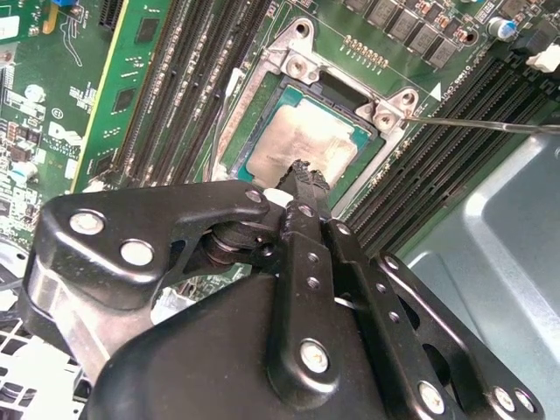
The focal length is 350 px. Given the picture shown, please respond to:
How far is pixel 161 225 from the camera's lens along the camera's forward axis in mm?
79

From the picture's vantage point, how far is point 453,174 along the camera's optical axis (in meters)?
0.177

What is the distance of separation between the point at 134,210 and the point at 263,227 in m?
0.041

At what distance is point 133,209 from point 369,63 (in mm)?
117

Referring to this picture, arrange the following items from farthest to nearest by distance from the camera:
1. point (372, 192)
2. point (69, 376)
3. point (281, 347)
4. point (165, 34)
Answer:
point (69, 376)
point (372, 192)
point (165, 34)
point (281, 347)

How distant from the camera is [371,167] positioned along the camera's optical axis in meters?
0.174

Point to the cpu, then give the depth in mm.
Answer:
(305, 140), 159 mm

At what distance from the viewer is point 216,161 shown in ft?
0.570

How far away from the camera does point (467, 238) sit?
17.5cm

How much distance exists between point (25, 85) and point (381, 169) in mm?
172

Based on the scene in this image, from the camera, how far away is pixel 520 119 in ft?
0.519

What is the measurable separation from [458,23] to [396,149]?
0.057m

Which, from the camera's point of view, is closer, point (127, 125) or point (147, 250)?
point (147, 250)

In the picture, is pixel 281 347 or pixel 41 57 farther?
pixel 41 57

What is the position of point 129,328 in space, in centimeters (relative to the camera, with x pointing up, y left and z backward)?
(-2.2, 2.7, -6.3)

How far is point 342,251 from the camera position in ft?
0.360

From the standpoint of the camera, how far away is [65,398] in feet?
0.724

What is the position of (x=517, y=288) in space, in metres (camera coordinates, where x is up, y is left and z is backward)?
(-0.033, -0.099, -0.143)
